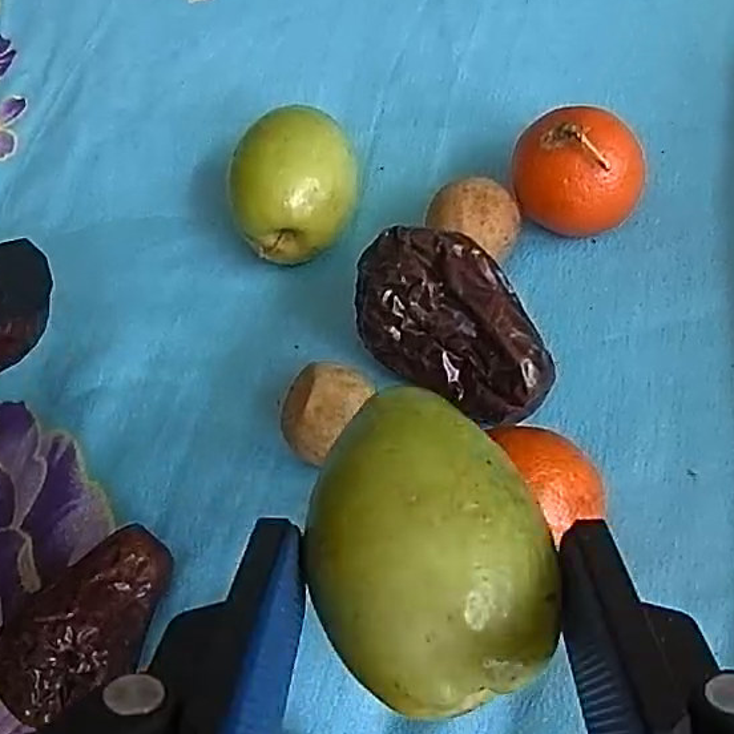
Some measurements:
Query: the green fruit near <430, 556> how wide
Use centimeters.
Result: 3.5 cm.
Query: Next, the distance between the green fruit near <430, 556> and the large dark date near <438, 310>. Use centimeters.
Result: 8.5 cm.
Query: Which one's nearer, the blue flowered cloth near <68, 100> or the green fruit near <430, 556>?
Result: The green fruit.
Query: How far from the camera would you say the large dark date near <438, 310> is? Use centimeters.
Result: 18.4 cm.
